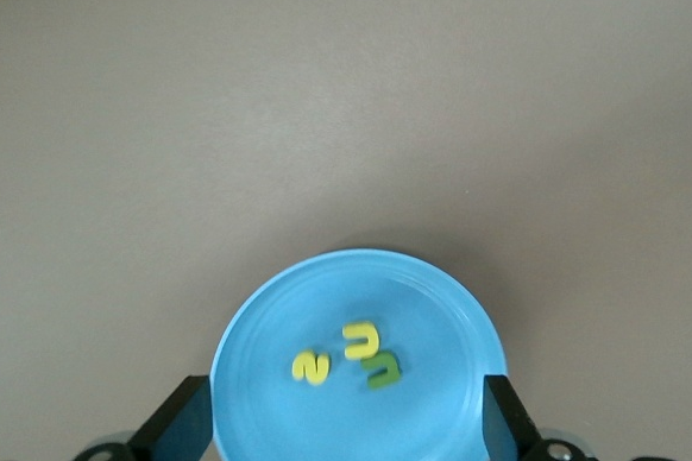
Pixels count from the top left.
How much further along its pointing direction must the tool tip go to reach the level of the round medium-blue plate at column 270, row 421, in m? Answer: 0.142
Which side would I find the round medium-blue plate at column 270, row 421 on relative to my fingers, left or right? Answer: left
